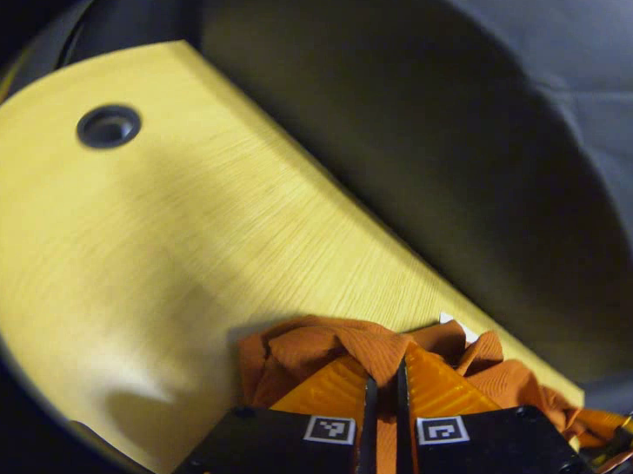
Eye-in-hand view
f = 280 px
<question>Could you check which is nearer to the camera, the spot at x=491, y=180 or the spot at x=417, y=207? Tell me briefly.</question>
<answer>The spot at x=491, y=180 is the nearer one.</answer>
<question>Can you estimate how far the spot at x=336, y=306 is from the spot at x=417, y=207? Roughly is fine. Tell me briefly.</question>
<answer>Straight line: 10cm.</answer>
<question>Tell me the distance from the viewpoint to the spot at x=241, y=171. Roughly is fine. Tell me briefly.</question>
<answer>19cm or so.</answer>
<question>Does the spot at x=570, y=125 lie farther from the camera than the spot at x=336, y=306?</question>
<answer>nope</answer>
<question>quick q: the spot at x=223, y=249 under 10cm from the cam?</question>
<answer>nope</answer>
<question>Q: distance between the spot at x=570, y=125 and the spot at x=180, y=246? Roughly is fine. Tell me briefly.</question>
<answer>Just about 22cm.</answer>
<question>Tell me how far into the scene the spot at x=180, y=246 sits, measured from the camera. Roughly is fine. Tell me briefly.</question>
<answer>15cm or so.</answer>
